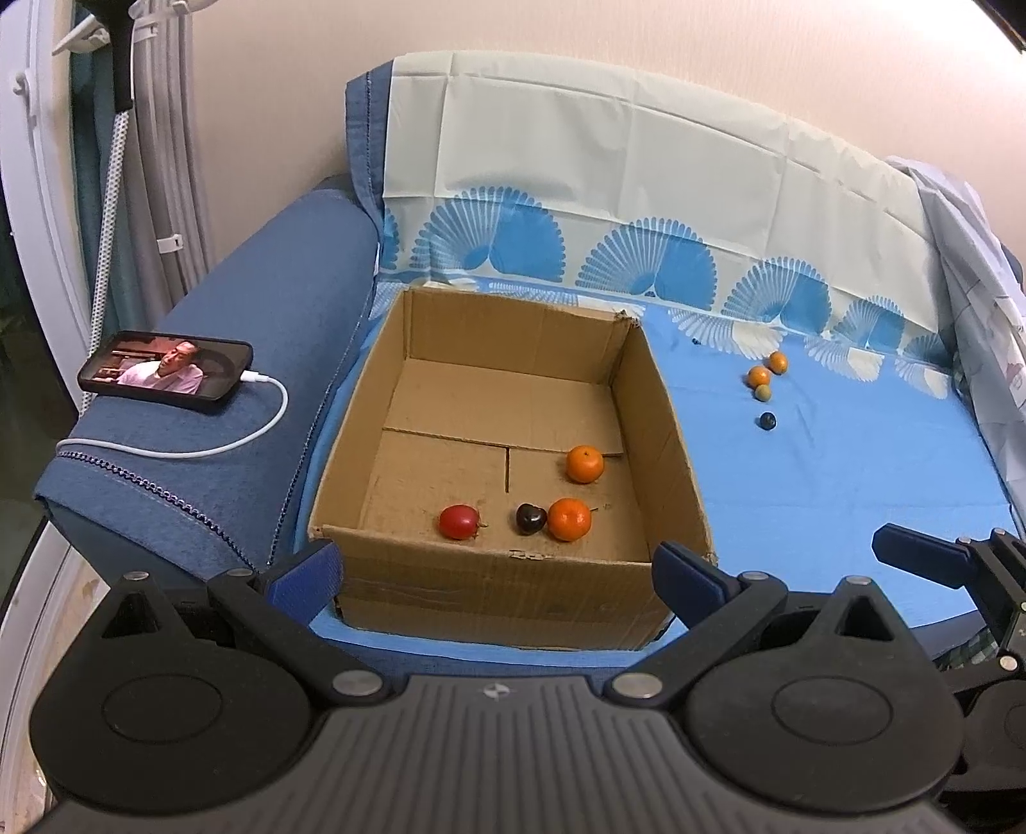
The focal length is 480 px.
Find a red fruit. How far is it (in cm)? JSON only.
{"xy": [457, 522], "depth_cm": 39.4}
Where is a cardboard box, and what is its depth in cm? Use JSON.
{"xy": [475, 395], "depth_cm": 55.1}
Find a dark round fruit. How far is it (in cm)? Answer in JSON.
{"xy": [532, 516], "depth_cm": 41.0}
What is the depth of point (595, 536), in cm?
42.7
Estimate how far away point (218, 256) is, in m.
0.943
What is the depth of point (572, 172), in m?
0.696
